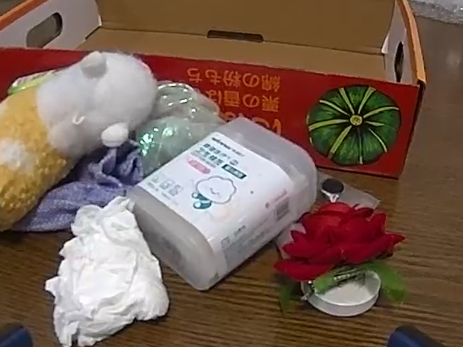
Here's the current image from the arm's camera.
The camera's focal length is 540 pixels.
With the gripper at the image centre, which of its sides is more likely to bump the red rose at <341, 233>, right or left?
right
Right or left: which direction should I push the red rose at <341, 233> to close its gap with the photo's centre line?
left
